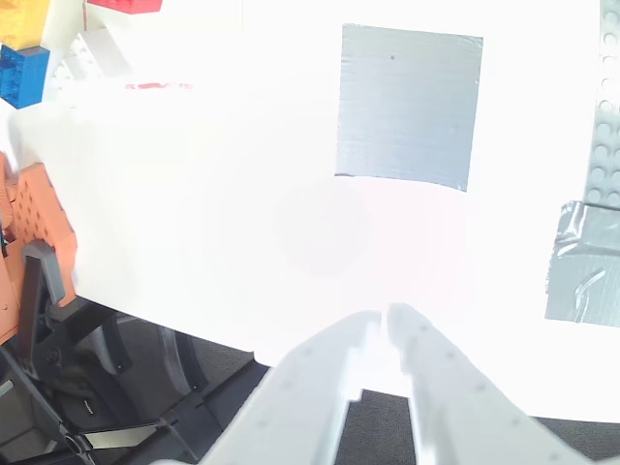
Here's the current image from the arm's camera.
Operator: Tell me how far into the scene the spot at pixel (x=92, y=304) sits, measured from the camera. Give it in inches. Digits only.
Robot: 12.1
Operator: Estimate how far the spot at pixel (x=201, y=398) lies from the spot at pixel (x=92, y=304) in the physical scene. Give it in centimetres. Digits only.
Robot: 10.2
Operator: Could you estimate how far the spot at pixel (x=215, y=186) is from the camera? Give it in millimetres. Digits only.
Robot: 227
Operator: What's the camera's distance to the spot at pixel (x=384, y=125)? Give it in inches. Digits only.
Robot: 7.6
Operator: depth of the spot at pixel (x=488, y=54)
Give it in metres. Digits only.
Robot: 0.170
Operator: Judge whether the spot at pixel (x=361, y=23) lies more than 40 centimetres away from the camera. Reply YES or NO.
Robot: NO
